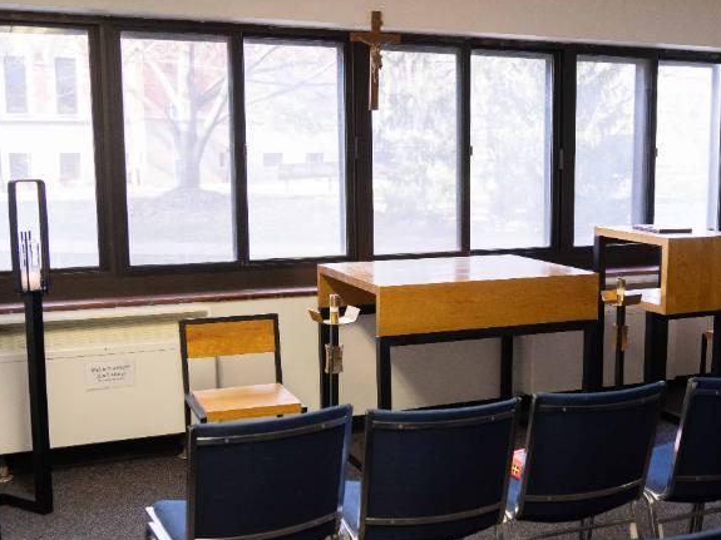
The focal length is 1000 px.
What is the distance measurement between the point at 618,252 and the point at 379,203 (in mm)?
1844

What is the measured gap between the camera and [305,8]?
5481 mm

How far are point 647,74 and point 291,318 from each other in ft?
9.82

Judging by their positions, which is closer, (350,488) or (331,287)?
(350,488)

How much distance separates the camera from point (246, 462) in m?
2.82

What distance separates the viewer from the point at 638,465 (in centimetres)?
322

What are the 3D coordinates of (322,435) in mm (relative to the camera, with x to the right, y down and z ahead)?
(-108, 479, 2901)

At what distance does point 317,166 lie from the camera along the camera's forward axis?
5877 mm

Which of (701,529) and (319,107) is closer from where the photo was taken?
(701,529)

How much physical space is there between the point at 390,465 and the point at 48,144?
3210 millimetres

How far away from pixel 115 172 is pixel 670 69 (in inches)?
147

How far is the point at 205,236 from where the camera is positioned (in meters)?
5.70

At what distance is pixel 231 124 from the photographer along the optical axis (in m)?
5.63

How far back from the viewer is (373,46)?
532 centimetres

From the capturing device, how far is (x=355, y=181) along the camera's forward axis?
5.89m

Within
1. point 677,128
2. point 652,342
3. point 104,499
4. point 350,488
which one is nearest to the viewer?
point 350,488

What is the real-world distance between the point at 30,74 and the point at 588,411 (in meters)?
3.57

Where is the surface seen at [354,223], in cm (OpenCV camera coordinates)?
(-3, -27, 592)

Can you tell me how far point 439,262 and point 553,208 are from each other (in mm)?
1527

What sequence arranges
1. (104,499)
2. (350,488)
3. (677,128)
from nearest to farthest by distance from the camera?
(350,488)
(104,499)
(677,128)

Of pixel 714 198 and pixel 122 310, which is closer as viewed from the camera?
pixel 122 310

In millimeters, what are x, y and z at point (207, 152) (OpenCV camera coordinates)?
(-837, -648, 5649)

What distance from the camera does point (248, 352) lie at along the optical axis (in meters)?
5.00
